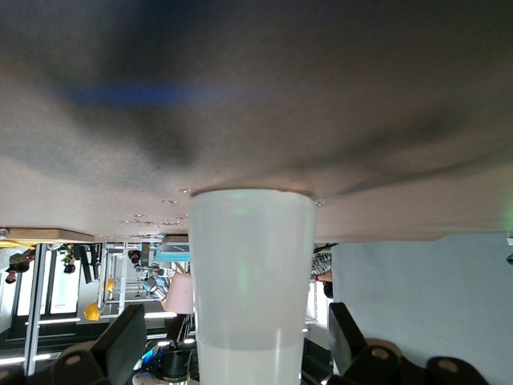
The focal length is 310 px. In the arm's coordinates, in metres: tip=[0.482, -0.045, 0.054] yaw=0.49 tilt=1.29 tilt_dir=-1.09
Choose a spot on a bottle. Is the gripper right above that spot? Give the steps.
Bottle: pixel (251, 272)
Going straight down, the gripper lands at: (241, 199)
Gap right in the picture ≈ 0.007 m
Gap up in the picture ≈ 0.024 m (as if seen from straight overhead; perspective puts the point's pixel below the landing spot)
Picture right, in the arm's axes = (cos(yaw), sin(yaw)) = (cos(0.49), sin(0.49)) = (0.882, 0.471)
Picture up, in the arm's axes = (-sin(yaw), cos(yaw)) = (-0.471, 0.882)
Move = gap right × picture right + gap up × picture up = 0.007 × (0.882, 0.471) + 0.024 × (-0.471, 0.882) = (-0.005, 0.024) m
Target = tip + move = (0.482, -0.045) + (-0.005, 0.024) = (0.477, -0.021) m
Length of the move = √((-0.005)² + 0.024²) = 0.025 m
Lined up (within 0.02 m)? 0.025 ≥ 0.02, so no
